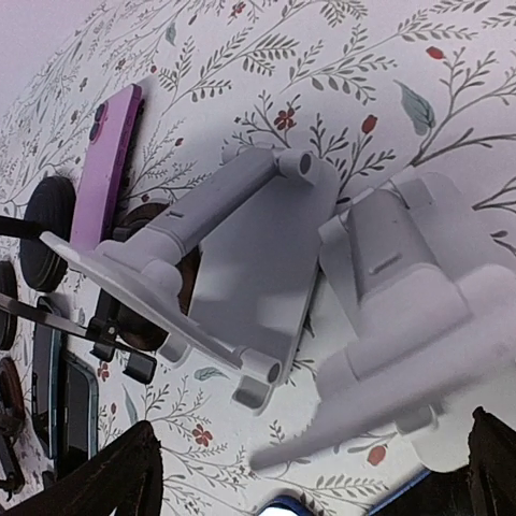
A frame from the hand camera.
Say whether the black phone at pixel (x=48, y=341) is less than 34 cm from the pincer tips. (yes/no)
Yes
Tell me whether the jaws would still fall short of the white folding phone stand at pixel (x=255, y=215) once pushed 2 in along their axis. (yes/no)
Yes
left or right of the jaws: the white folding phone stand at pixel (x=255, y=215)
left
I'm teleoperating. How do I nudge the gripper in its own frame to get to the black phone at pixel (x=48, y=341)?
Left by 22.0 cm; down by 8.3 cm; forward by 13.3 cm
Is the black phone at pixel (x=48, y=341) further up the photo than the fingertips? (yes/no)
Yes
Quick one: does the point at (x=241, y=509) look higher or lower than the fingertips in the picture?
Lower
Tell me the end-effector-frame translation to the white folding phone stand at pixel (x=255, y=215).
Left by 2.8 cm; up by 2.9 cm; forward by 10.7 cm
